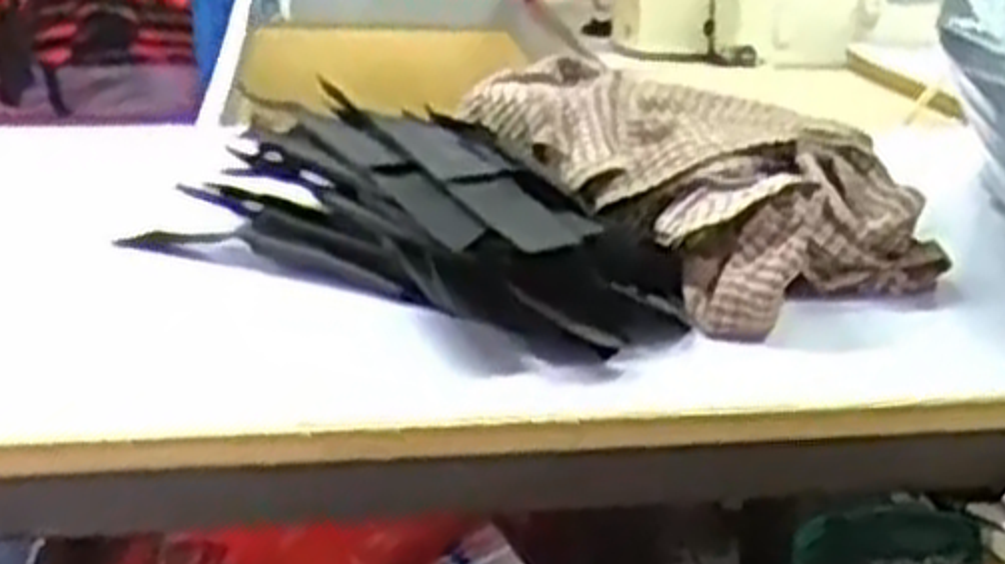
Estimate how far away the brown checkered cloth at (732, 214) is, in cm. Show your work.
Edges: (458, 111), (947, 268)
Actual span: about 33.4 cm
Span in the image = sqrt((947 - 458)^2 + (268 - 111)^2) = 514 px
Focal length: about 1500 px
Distance from the camera = focal length * actual span / span in the image = 1500 * 33.4 / 514 = 97.5 cm
